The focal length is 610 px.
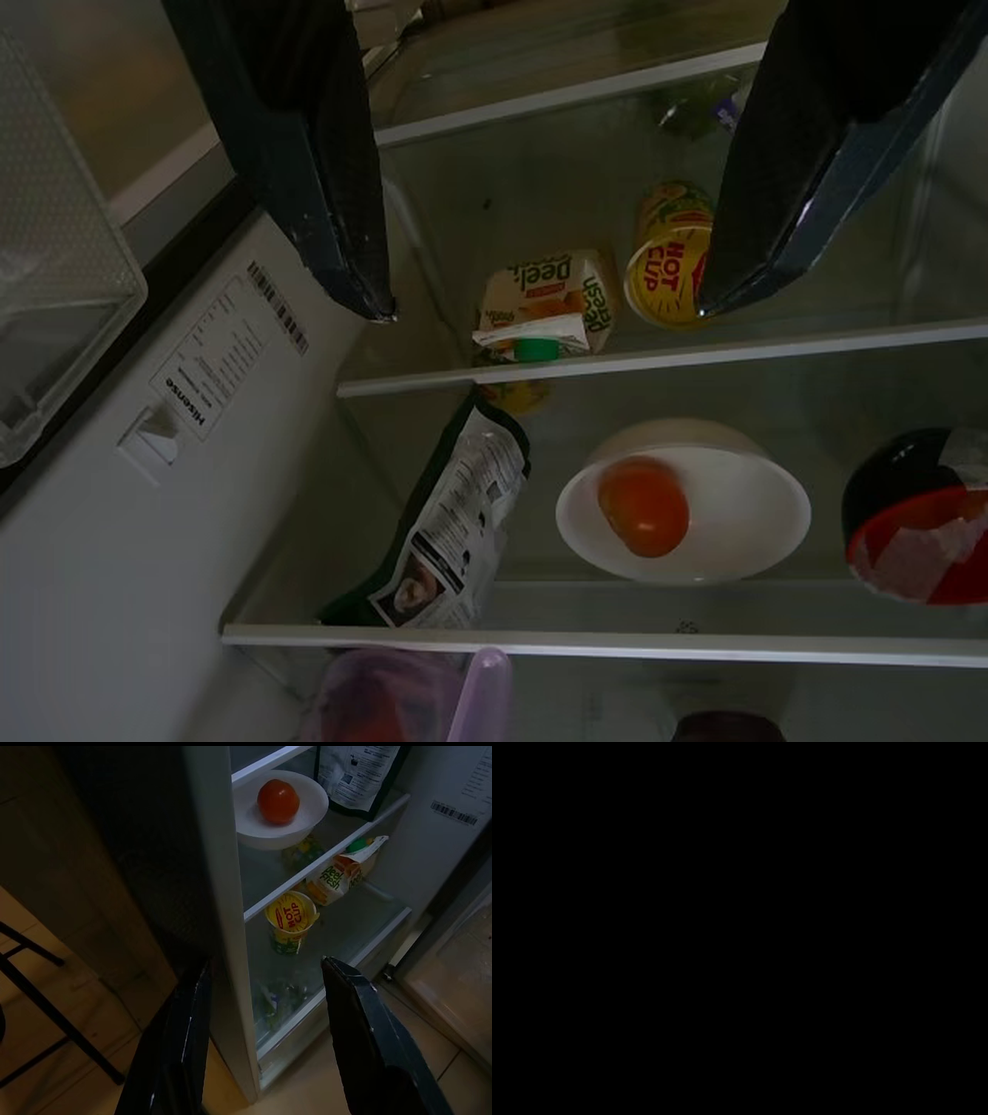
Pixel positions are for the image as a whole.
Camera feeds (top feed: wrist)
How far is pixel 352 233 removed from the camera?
85 mm

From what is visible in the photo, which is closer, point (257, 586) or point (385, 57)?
point (257, 586)

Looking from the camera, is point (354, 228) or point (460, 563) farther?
point (460, 563)

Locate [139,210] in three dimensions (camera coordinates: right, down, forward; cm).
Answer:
(-16.8, -8.2, 28.5)

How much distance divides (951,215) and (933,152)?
0.182ft

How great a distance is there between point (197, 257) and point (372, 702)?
26.3cm

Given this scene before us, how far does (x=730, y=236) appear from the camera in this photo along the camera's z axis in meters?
0.098

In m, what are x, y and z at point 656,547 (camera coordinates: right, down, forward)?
(0.112, 0.113, 0.419)

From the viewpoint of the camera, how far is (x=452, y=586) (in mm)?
373

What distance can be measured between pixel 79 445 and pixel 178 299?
0.104 meters

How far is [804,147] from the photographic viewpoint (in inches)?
2.89

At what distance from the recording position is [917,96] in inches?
2.47

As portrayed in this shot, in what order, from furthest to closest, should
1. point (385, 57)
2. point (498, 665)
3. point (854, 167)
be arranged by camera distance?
point (385, 57)
point (498, 665)
point (854, 167)

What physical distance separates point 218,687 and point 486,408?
232 millimetres

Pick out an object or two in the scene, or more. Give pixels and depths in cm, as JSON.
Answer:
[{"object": "tomato", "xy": [643, 510], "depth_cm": 41.9}, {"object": "white bowl", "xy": [725, 518], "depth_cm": 43.8}, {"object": "red-lidded container", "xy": [919, 534], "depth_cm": 41.2}, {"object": "dark-green pouch", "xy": [446, 534], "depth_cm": 36.9}]

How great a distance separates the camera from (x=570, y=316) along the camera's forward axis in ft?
1.267

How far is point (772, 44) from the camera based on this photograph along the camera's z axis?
0.079 meters

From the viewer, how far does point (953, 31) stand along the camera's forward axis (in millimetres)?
58
